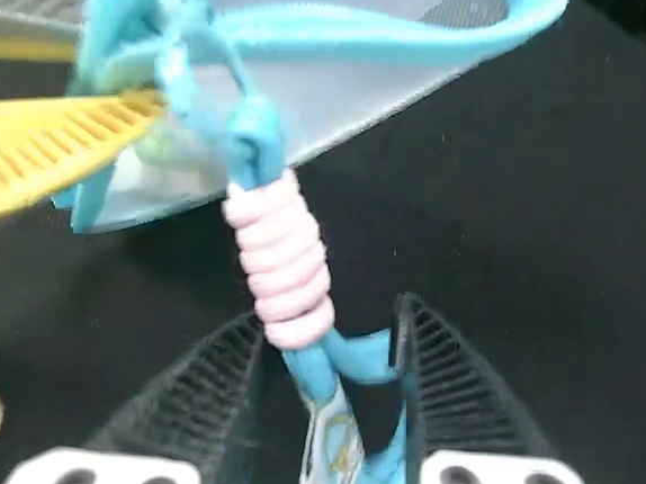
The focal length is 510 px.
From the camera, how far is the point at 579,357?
11.32 inches

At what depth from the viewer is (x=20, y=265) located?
27.7 centimetres

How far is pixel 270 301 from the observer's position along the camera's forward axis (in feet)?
0.398

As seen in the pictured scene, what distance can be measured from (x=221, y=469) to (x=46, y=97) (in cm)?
30.2

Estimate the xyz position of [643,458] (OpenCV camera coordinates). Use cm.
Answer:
(17.5, 11.8, 27.1)

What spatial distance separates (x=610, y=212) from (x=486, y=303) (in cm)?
11.0

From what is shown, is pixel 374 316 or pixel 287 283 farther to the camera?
pixel 374 316

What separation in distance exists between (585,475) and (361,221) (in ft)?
0.601

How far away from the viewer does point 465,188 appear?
319mm

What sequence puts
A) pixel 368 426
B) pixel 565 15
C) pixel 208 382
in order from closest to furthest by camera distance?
pixel 208 382 → pixel 368 426 → pixel 565 15

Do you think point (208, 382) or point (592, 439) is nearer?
point (208, 382)

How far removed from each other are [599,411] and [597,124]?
0.193 meters

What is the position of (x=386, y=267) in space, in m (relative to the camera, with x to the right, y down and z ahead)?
(0.037, 0.015, 0.295)

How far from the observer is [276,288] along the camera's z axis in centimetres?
12.1

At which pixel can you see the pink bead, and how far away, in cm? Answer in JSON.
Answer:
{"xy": [281, 263], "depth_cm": 12.1}

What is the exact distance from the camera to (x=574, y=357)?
28.7cm

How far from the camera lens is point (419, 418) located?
0.092 m

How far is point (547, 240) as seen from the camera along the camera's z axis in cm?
31.2
